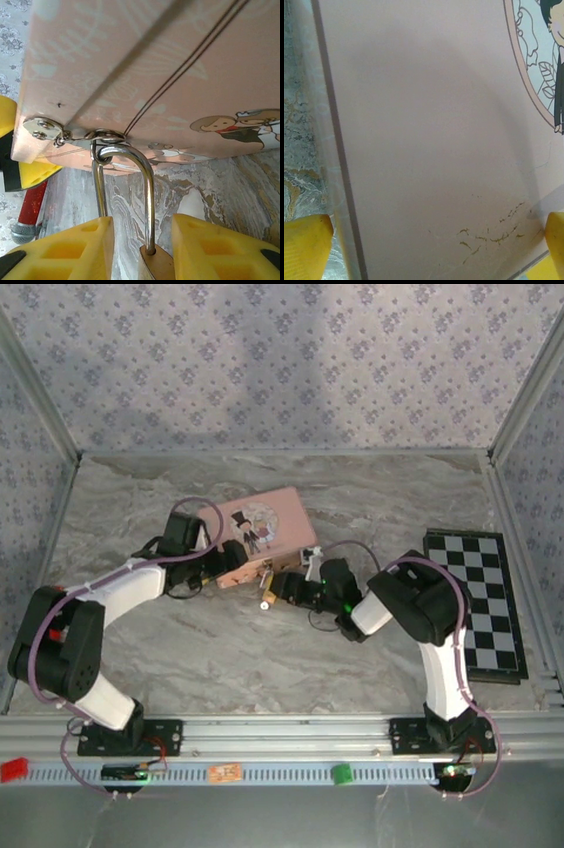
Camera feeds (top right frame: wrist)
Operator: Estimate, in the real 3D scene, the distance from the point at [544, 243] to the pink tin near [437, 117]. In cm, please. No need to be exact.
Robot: 8cm
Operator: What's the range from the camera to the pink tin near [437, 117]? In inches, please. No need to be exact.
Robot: 3in
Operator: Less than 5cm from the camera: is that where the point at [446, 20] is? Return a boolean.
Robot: False
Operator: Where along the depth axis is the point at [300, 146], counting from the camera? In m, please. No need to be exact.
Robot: 0.12m
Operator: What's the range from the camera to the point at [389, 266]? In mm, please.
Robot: 68mm
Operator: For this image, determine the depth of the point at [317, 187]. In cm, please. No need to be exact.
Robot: 13cm
